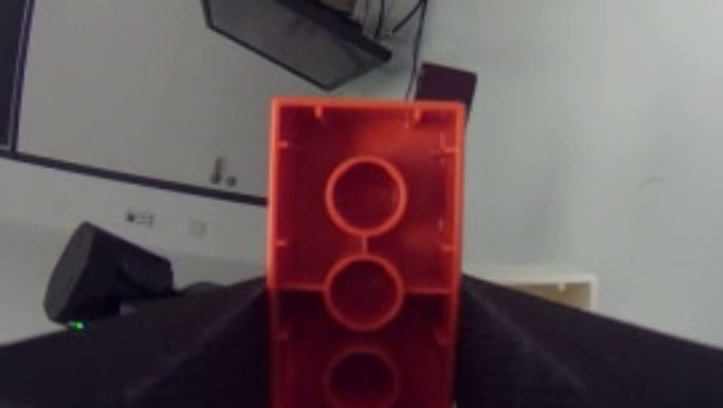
What's the depth to pixel (164, 25)? Tell me briefly.
Pixel (164, 25) has a depth from the camera of 2.55 meters.

Quick check: how far is pixel (38, 177) from pixel (297, 22)? Tell me briefly.
As the crow flies, pixel (38, 177) to pixel (297, 22) is 2.21 meters.

Based on this photo, what's the distance between pixel (577, 142) and pixel (68, 190)? Tell me briefly.
The estimated distance from pixel (68, 190) to pixel (577, 142) is 2.72 meters.

Pixel (577, 142) — depth? Tell me briefly.
Judging by eye, pixel (577, 142) is 0.53 meters from the camera.

How far off is pixel (60, 65) from pixel (164, 25)? Use a full sentence.
The segment joining pixel (164, 25) and pixel (60, 65) has a length of 0.55 meters.

From where this photo was taken, how far away is pixel (38, 177)? Use a full sentence.
The estimated depth of pixel (38, 177) from the camera is 2.68 meters.

Less than 6 meters from the camera: is that where pixel (108, 129) is? True or false?
true

What's the distance to pixel (297, 22) from the camera position? Tell me briefly.
Judging by eye, pixel (297, 22) is 1.04 meters from the camera.

